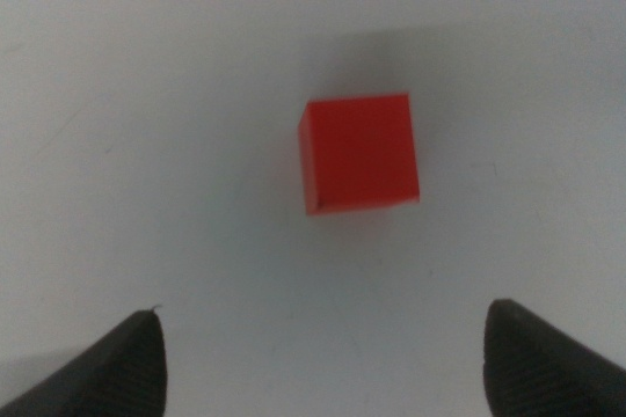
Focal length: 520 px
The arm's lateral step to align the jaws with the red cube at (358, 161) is 2.0 centimeters to the right.
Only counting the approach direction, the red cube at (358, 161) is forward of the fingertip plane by 13.7 centimeters.
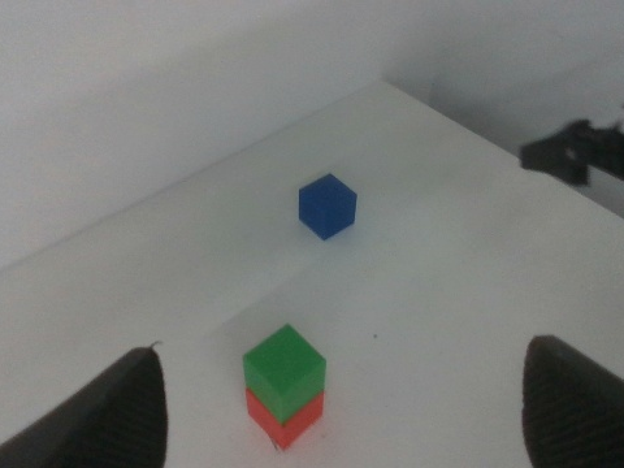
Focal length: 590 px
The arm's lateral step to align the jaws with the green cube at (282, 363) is 3.7 centimeters to the left.
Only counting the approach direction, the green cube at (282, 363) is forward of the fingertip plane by 30.9 centimeters.
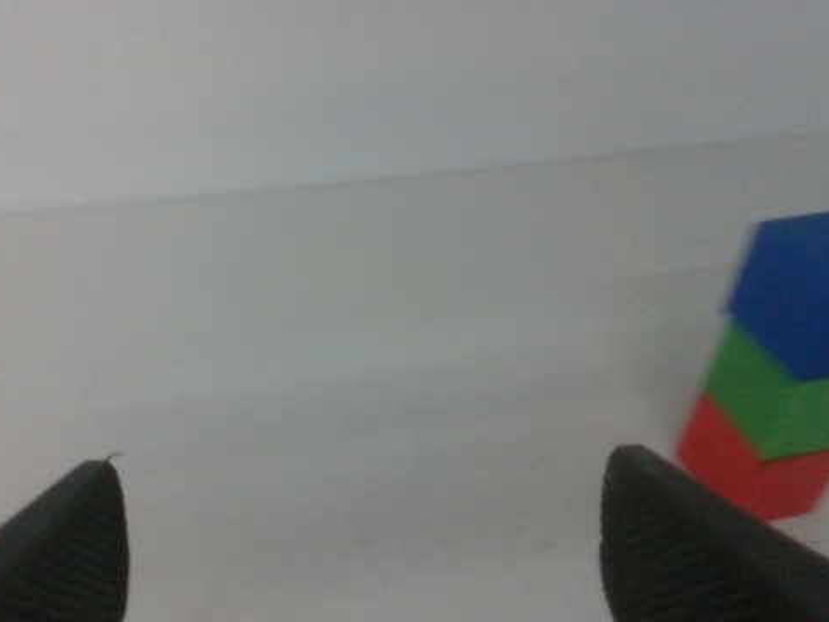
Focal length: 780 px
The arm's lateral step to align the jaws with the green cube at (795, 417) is 19.9 centimeters to the right.
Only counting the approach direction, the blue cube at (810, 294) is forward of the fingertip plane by 19.3 centimeters.
